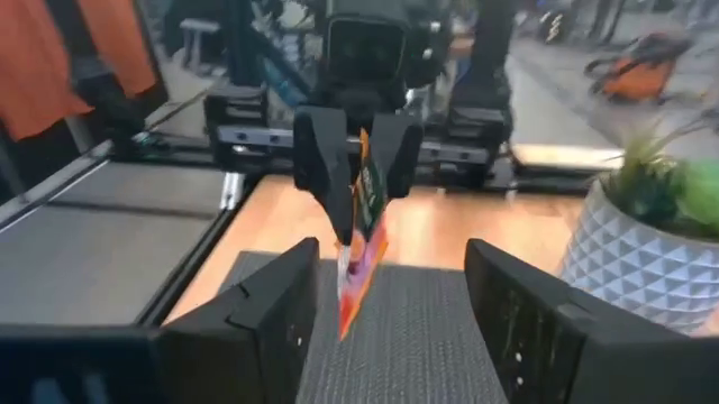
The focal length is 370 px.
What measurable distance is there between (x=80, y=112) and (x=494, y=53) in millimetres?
2796

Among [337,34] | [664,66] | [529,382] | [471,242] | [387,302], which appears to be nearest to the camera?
[529,382]

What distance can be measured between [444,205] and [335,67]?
1.191ft

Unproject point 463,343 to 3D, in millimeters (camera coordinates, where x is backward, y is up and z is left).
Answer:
(-354, -137, -102)

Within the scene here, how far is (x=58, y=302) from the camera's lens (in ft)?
1.28

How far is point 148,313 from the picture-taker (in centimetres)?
37.7

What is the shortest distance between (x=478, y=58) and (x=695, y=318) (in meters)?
0.37

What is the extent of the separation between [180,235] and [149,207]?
100 millimetres

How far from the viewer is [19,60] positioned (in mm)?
1958

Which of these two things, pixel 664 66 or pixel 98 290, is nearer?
pixel 98 290

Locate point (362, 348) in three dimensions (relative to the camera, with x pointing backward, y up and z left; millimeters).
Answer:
(-348, -139, -4)

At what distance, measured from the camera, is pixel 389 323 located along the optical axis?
37.4 centimetres

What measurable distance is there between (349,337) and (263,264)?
148 millimetres

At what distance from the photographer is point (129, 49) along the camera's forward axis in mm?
2805

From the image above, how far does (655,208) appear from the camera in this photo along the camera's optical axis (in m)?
0.30

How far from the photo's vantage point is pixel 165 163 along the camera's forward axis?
0.64 meters

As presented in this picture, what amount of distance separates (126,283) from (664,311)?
54.4 cm

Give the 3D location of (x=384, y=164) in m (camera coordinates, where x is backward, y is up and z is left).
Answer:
(-0.199, 0.021, -0.015)

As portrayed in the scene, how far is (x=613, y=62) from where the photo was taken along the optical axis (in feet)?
10.68

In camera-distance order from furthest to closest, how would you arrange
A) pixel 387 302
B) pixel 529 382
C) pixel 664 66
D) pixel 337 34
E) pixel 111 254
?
pixel 664 66 > pixel 111 254 > pixel 387 302 > pixel 337 34 > pixel 529 382

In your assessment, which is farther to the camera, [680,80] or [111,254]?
[680,80]

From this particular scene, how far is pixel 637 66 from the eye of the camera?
3.03 meters
